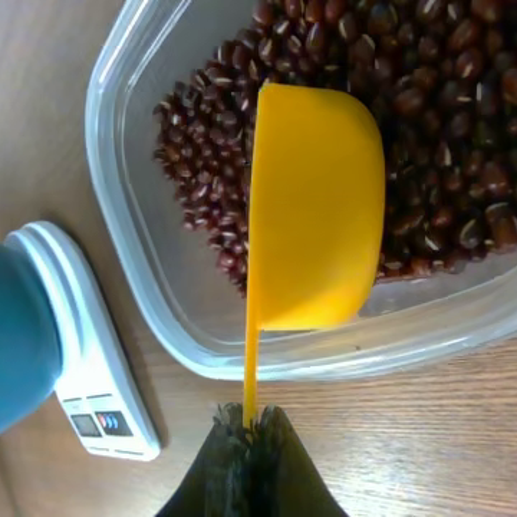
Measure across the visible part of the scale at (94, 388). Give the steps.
Real size: about 21.8 cm
Opposite edges: (30, 222), (123, 458)
Size in pixels = sqrt((123 - 30)^2 + (458 - 222)^2) = 254 px
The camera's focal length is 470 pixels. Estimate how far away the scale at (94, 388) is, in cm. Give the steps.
Distance = focal length * real size / size in pixels = 470 * 21.8 / 254 = 40.3 cm
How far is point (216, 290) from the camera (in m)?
0.18
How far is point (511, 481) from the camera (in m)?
0.17
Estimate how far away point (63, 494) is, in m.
0.66
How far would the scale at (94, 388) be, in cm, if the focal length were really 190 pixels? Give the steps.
Distance = focal length * real size / size in pixels = 190 * 21.8 / 254 = 16.3 cm
